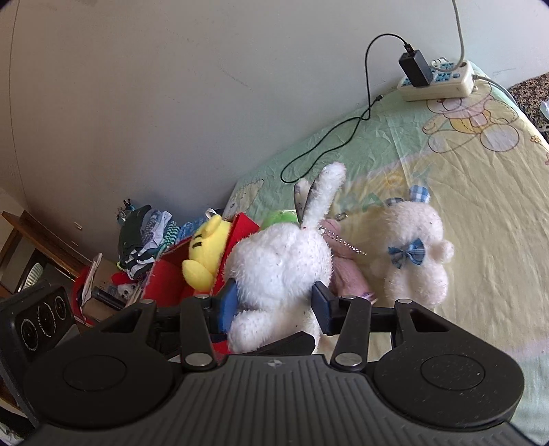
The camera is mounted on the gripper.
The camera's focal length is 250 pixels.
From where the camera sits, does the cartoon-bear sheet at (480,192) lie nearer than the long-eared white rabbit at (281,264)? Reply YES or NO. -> NO
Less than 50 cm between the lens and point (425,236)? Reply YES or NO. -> YES
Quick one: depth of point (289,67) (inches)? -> around 20.5 in
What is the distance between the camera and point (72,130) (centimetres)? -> around 77.4 cm
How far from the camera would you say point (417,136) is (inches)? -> around 14.6 in
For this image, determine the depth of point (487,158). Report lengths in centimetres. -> around 24.7 cm
